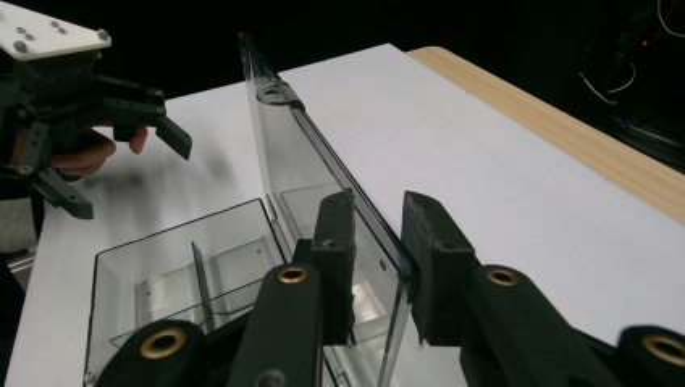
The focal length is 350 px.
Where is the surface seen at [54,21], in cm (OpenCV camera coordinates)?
(-21.2, -12.6, 25.7)

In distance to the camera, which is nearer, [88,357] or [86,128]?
[88,357]

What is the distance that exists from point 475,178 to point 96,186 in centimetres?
39.8

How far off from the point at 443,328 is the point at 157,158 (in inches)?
16.24

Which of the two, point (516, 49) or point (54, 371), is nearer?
point (54, 371)

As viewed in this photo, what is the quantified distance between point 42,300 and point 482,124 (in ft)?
1.492

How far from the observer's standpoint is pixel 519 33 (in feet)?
4.455

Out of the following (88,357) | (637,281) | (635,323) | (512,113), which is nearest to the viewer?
(88,357)

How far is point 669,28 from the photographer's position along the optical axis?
4.453 ft

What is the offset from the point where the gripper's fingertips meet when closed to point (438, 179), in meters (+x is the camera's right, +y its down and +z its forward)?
(0.087, -0.020, 0.236)

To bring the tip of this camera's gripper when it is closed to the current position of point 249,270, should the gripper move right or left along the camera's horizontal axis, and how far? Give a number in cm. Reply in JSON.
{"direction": "left", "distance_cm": 8.4}

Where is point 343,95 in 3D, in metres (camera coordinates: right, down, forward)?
(0.002, -0.134, 0.483)

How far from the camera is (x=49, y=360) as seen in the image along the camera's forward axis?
242 millimetres

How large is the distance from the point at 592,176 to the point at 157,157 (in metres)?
0.463

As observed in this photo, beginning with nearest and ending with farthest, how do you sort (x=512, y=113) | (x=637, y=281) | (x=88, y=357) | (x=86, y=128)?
(x=88, y=357) < (x=637, y=281) < (x=86, y=128) < (x=512, y=113)

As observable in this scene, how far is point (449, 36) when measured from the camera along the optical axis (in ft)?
4.413

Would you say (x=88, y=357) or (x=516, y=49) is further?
(x=516, y=49)

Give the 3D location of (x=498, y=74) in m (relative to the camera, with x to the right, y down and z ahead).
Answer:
(0.676, -0.513, 1.513)

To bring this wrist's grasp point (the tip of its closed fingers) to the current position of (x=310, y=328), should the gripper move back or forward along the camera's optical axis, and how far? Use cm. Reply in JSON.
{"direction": "back", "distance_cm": 6.0}

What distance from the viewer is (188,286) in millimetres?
278

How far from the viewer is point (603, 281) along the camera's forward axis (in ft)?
0.843

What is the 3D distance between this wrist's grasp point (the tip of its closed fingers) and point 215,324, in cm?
18.6

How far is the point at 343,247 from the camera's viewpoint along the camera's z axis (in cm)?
7.0

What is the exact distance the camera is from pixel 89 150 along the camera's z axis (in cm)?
32.8

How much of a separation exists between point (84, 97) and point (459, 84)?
1.533ft

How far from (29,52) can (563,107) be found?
1.555 m

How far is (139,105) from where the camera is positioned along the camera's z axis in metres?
0.314
